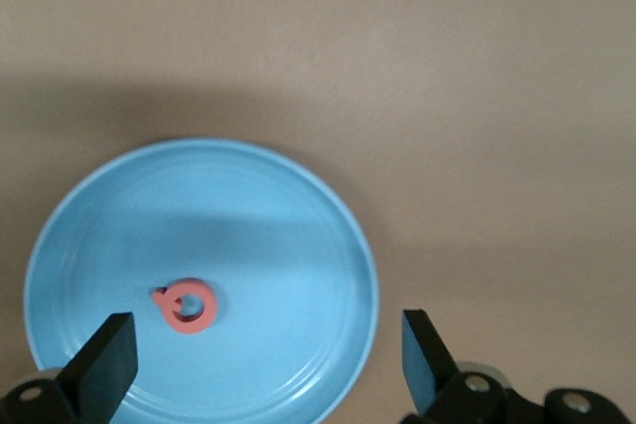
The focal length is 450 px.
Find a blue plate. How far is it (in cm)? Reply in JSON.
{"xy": [272, 220], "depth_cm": 26.9}
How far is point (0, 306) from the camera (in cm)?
27.0
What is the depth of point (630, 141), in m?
0.290
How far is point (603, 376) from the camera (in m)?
0.312
